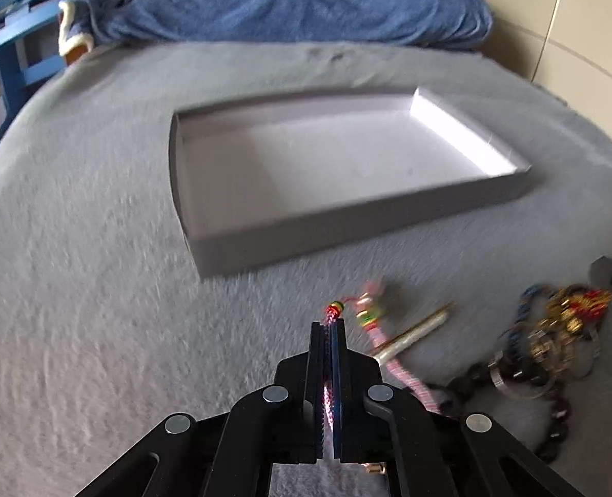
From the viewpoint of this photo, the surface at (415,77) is 52 centimeters away.
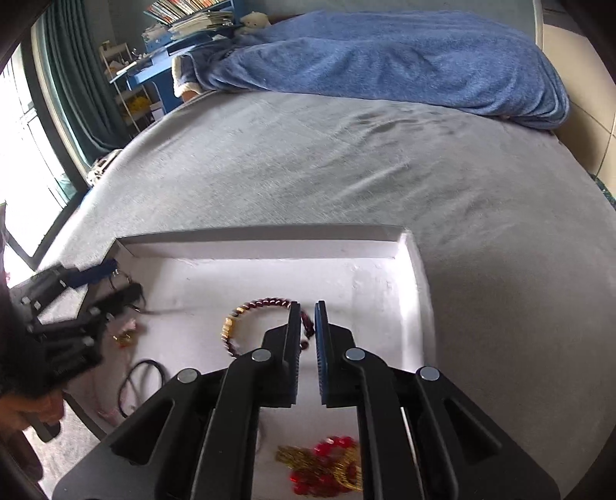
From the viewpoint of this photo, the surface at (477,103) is 42 centimeters away.
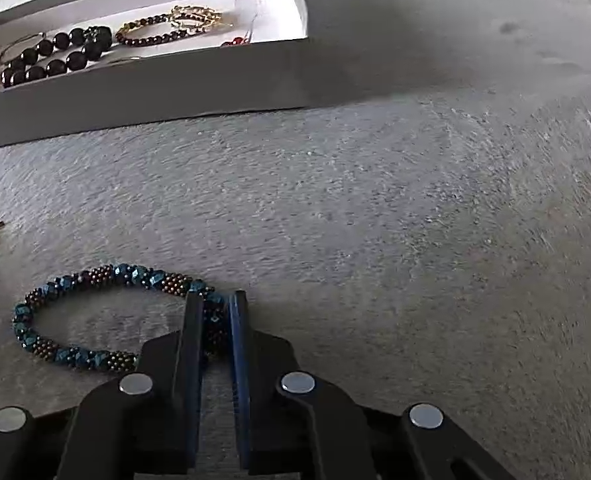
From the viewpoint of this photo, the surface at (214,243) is 14 centimeters away.
